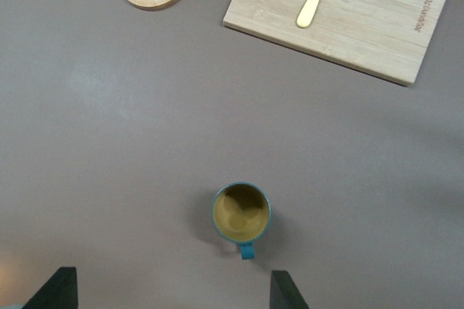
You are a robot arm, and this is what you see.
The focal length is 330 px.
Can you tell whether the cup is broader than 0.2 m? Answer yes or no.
no
